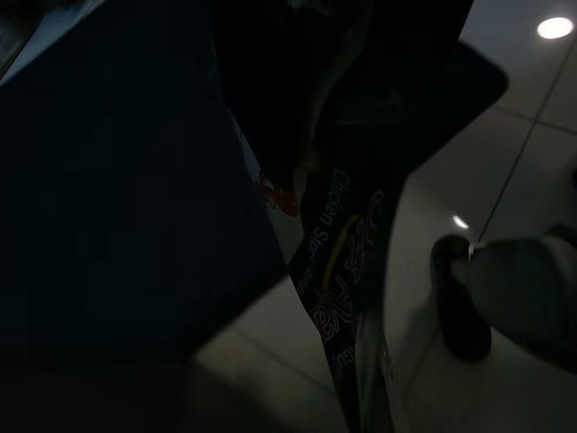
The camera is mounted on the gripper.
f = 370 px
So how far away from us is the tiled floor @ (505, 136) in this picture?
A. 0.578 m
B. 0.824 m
A
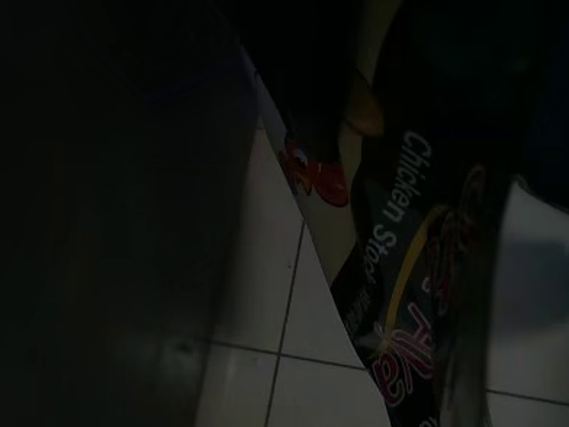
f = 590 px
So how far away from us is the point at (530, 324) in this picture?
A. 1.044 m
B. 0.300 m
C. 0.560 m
C
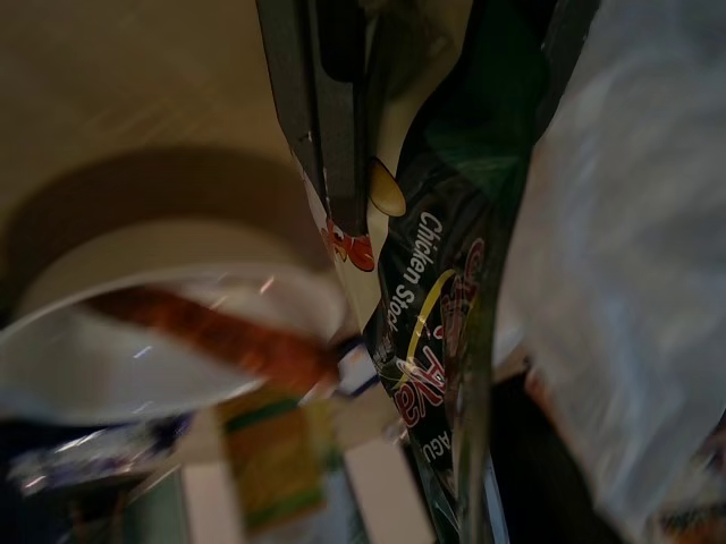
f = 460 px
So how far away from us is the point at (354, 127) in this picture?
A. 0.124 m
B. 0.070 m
B
